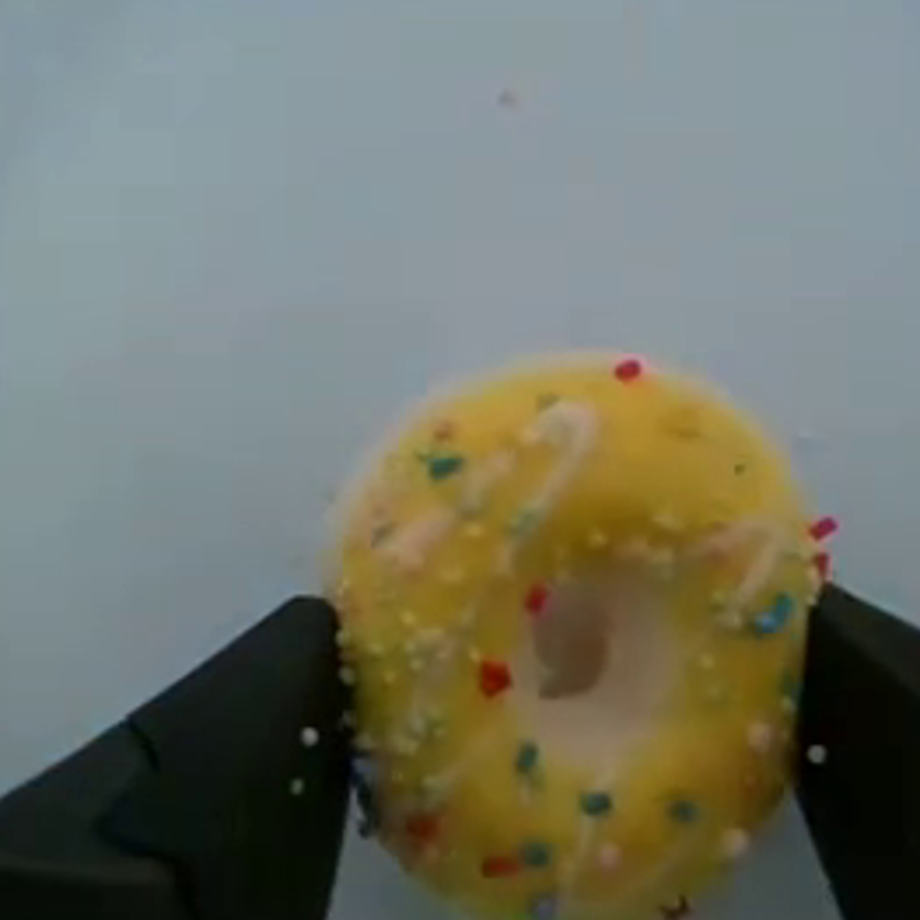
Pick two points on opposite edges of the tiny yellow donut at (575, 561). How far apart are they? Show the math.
True size ~ 3.7 cm
Edge pixels: (336, 605), (798, 682)
Size in the image = sqrt((798 - 336)**2 + (682 - 605)**2) = 468 px
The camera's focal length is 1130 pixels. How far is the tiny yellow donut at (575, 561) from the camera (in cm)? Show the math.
Depth = focal length * true size / size in the image = 1130 * 3.7 / 468 = 8.9 cm
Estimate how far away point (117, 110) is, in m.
0.13
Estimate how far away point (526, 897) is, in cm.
8.5
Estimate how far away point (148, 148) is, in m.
0.13
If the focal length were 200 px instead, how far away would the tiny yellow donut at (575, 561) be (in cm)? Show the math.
Depth = focal length * true size / size in the image = 200 * 3.7 / 468 = 1.6 cm
